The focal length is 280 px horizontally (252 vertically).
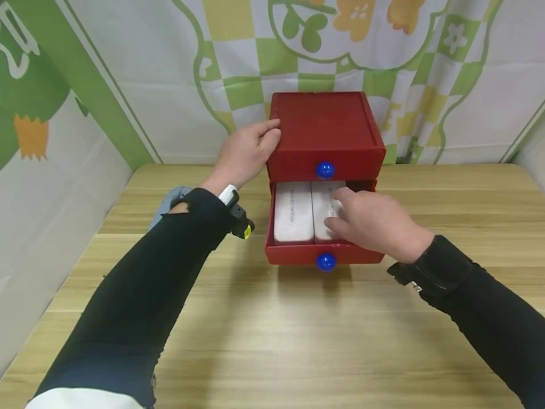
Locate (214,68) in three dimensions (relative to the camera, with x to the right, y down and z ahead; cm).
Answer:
(-10.2, -27.0, 51.3)

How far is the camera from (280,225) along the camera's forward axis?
46.6cm

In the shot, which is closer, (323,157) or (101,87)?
(323,157)

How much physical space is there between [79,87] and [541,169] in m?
1.02

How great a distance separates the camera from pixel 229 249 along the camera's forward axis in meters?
0.57

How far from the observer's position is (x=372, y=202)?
0.35 metres

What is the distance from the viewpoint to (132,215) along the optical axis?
65.8cm

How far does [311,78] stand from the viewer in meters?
0.55

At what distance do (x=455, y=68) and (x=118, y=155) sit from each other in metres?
0.75

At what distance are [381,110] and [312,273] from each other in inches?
16.08

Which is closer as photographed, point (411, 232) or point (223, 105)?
point (411, 232)

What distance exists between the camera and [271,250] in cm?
42.2

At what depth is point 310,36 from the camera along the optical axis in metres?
0.47

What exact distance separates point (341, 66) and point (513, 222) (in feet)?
1.67

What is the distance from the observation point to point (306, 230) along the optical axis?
0.46m

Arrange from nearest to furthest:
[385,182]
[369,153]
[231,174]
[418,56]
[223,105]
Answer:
[231,174], [369,153], [418,56], [223,105], [385,182]

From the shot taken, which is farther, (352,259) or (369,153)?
(352,259)

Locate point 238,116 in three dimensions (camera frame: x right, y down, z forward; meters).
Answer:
(-0.070, -0.205, 0.598)

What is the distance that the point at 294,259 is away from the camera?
0.42 m

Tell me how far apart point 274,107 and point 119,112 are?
13.81 inches

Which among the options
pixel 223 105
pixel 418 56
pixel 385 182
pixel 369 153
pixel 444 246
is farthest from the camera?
pixel 385 182

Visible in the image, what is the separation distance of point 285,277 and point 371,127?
13.04 inches

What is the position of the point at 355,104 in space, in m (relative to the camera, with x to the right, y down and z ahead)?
(0.154, -0.208, 0.505)
